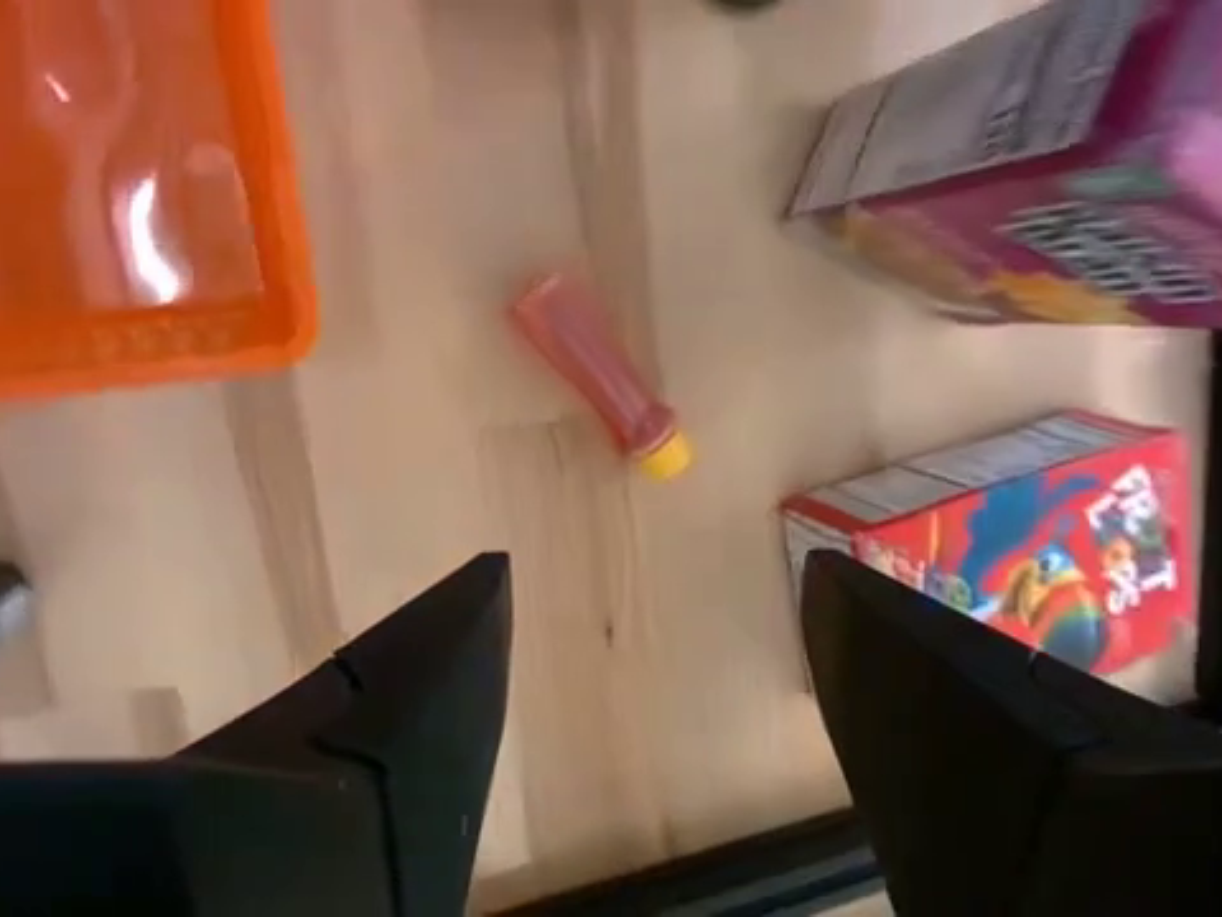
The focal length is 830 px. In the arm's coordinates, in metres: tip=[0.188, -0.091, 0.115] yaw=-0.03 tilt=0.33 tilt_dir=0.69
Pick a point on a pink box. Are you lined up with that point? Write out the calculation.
Pink box: pixel (1085, 154)
Where the gripper would land: (518, 452)
Offset right in the picture ≈ 0.085 m
Offset up in the picture ≈ 0.067 m
Picture right, in the arm's axes = (cos(yaw), sin(yaw)) = (cos(-0.03), sin(-0.03)) = (1.000, -0.030)
Picture up, in the arm's axes = (-sin(yaw), cos(yaw)) = (0.030, 1.000)
Move = offset right × picture right + offset up × picture up = 0.085 × (1.000, -0.030) + 0.067 × (0.030, 1.000) = (0.087, 0.064) m
Goal = tip + move = (0.188, -0.091) + (0.087, 0.064) = (0.275, -0.027) m
Length of the move = √(0.087² + 0.064²) = 0.108 m
Lined up (within 0.02 m)? 0.108 ≥ 0.02, so no
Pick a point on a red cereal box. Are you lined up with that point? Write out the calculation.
Red cereal box: pixel (996, 548)
Where the gripper would land: (518, 452)
Offset right in the picture ≈ 0.133 m
Offset up in the picture ≈ -0.026 m
Picture right, in the arm's axes = (cos(yaw), sin(yaw)) = (cos(-0.03), sin(-0.03)) = (1.000, -0.030)
Picture up, in the arm's axes = (-sin(yaw), cos(yaw)) = (0.030, 1.000)
Move = offset right × picture right + offset up × picture up = 0.133 × (1.000, -0.030) + (-0.026) × (0.030, 1.000) = (0.132, -0.030) m
Goal = tip + move = (0.188, -0.091) + (0.132, -0.030) = (0.320, -0.121) m
Length of the move = √(0.132² + (-0.030)²) = 0.135 m
Lined up (within 0.02 m)? 0.135 ≥ 0.02, so no
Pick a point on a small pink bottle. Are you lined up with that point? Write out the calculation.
Small pink bottle: pixel (596, 375)
Where the gripper would land: (518, 452)
Offset right in the picture ≈ 0.021 m
Offset up in the picture ≈ 0.023 m
Picture right, in the arm's axes = (cos(yaw), sin(yaw)) = (cos(-0.03), sin(-0.03)) = (1.000, -0.030)
Picture up, in the arm's axes = (-sin(yaw), cos(yaw)) = (0.030, 1.000)
Move = offset right × picture right + offset up × picture up = 0.021 × (1.000, -0.030) + 0.023 × (0.030, 1.000) = (0.022, 0.022) m
Goal = tip + move = (0.188, -0.091) + (0.022, 0.022) = (0.210, -0.069) m
Length of the move = √(0.022² + 0.022²) = 0.031 m
Lined up (within 0.02 m)? 0.031 ≥ 0.02, so no
